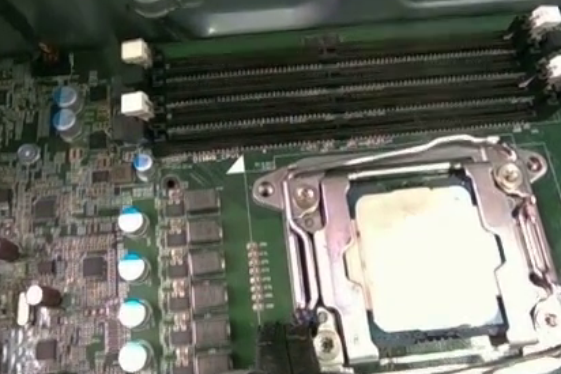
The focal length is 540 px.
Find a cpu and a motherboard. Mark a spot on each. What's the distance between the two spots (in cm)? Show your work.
Cpu: at (417, 253), depth ≈ 17.0 cm
Motherboard: at (214, 212), depth ≈ 18.1 cm
Gap across the image ≈ 6.6 cm
Depth gap = 18.1 - 17.0 = 1.1 cm
Total distance = √(gap across the image² + depth gap²) = √(6.6² + 1.1²) = 6.7 cm
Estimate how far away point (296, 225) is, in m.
0.177
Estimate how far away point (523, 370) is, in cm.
16.2
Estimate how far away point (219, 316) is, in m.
0.168
